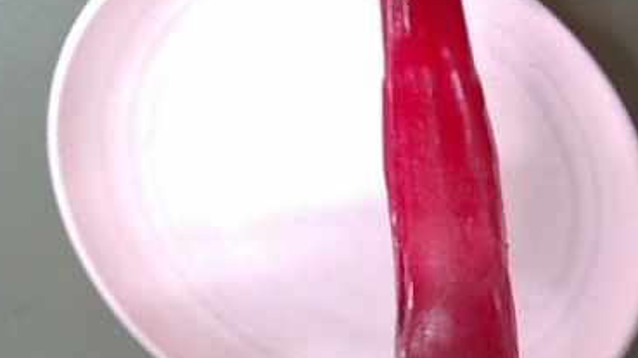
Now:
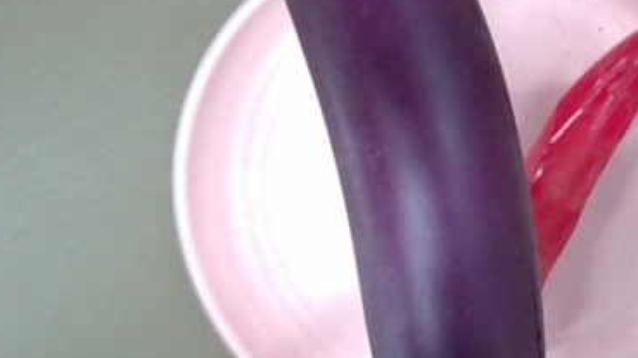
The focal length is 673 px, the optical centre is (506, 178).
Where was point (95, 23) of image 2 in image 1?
out of view
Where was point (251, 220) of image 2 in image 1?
[129, 160]
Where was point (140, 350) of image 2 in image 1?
[8, 242]
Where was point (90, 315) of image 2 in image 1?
out of view
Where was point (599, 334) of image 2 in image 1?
hidden
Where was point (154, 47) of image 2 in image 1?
out of view
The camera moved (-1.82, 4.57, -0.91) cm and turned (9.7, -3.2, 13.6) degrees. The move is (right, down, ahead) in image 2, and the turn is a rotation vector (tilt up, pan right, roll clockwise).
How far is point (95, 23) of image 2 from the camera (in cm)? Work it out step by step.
Match in image 1: out of view, so can't triangulate
Depth: about 23.8 cm
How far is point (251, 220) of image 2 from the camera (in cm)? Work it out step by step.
Match in image 1: (129, 160)
Lens distortion: small
Without the rotation = (129, 160) rotated by (-9.7, 3.2, -13.6) degrees = (189, 357)
Parallax in y = 357 - 220 = 137 px
Pixels from centre = 357 - 178 = 179 px
Depth = (focal length * move down - pixels from centre * move ahead) / parallax = (673 * 4.57 - 179 * (-0.91)) / 137 = (3075.61 - (-162.89)) / 137 = 3238.5 / 137 = 23.6 cm
